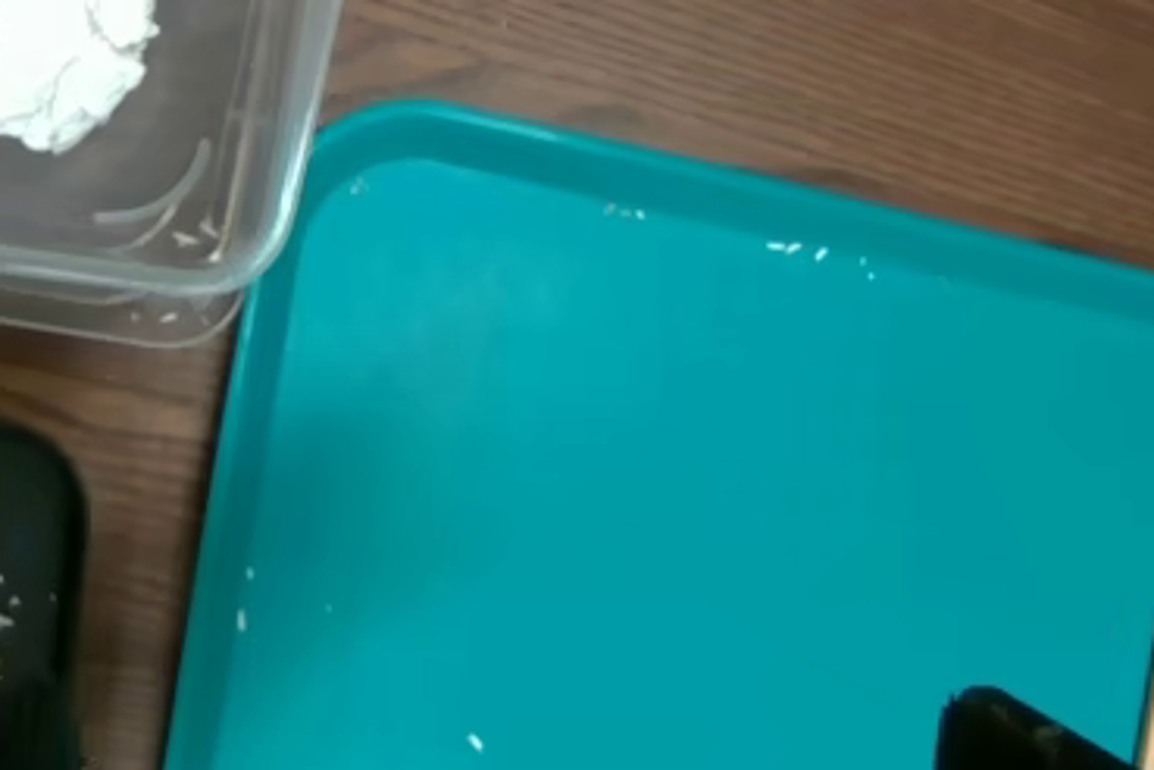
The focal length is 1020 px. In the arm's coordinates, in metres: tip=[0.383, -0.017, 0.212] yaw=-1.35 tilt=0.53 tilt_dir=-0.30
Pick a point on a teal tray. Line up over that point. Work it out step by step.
Teal tray: pixel (705, 455)
Going straight down, the gripper lands at: (303, 478)
Error right in the image: about 0.131 m
Error up in the image: about 0.005 m
Image right, in the arm's axes = (cos(yaw), sin(yaw)) = (cos(-1.35), sin(-1.35)) = (0.219, -0.976)
Image up, in the arm's axes = (-sin(yaw), cos(yaw)) = (0.976, 0.219)
Move = error right * image right + error up * image up = 0.131 * (0.219, -0.976) + 0.005 * (0.976, 0.219) = (0.034, -0.127) m
Target = tip + move = (0.383, -0.017) + (0.034, -0.127) = (0.417, -0.144) m
Length of the move = sqrt(0.034^2 + (-0.127)^2) = 0.131 m
Lined up already (within 0.02 m)? 0.131 >= 0.02, so no
